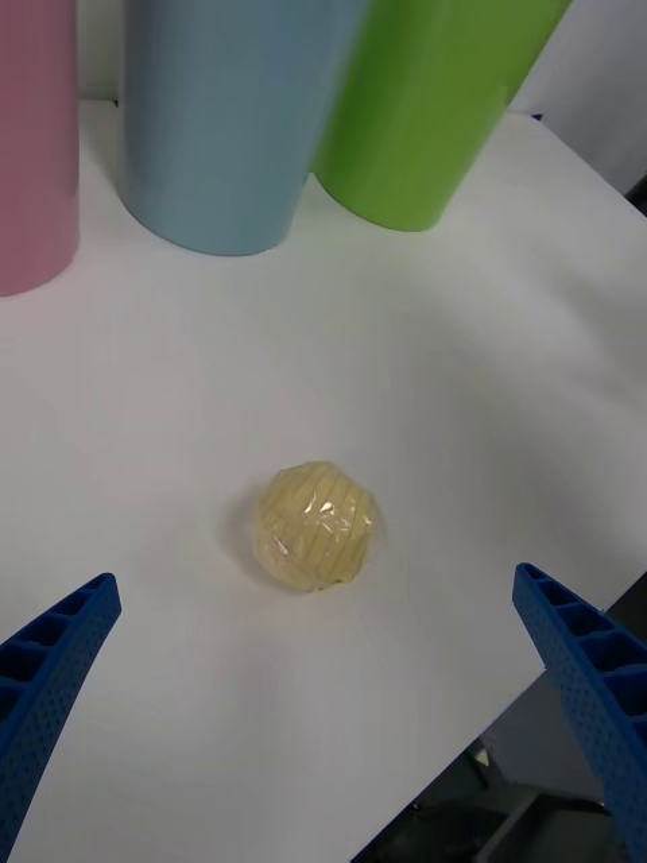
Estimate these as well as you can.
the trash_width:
6.5 centimeters
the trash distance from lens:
26.6 centimeters
